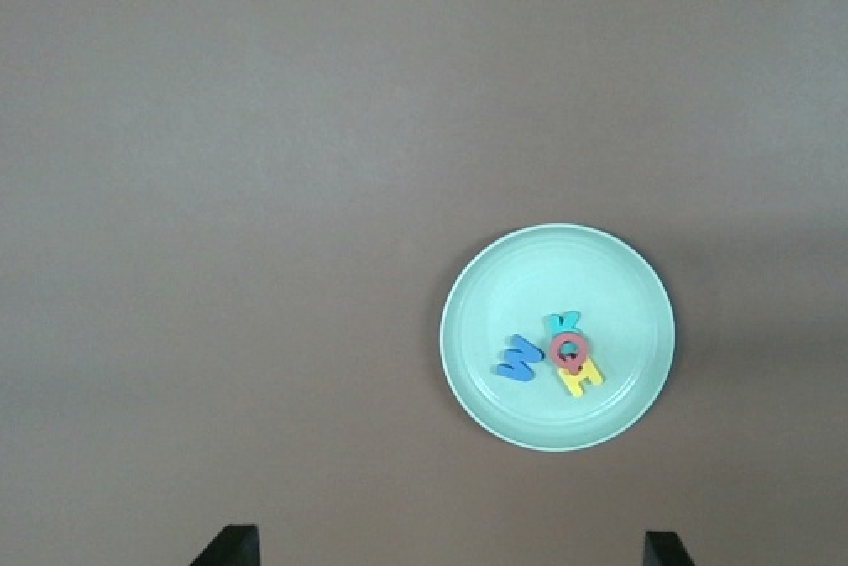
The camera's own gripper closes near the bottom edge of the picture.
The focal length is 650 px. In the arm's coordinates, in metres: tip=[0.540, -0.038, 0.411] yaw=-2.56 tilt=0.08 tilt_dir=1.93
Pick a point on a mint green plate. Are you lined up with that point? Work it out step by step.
Mint green plate: at (546, 269)
Spot straight below the gripper: (491, 308)
Error right in the image ~ 0.049 m
Error up in the image ~ 0.034 m
Image right, in the arm's axes = (cos(yaw), sin(yaw)) = (cos(-2.56), sin(-2.56)) = (-0.836, -0.549)
Image up, in the arm's axes = (-sin(yaw), cos(yaw)) = (0.549, -0.836)
Move = error right * image right + error up * image up = 0.049 * (-0.836, -0.549) + 0.034 * (0.549, -0.836) = (-0.022, -0.055) m
Goal = tip + move = (0.540, -0.038) + (-0.022, -0.055) = (0.518, -0.093) m
Length of the move = sqrt((-0.022)**2 + (-0.055)**2) = 0.059 m
Lined up (within 0.02 m)? 0.059 >= 0.02, so no
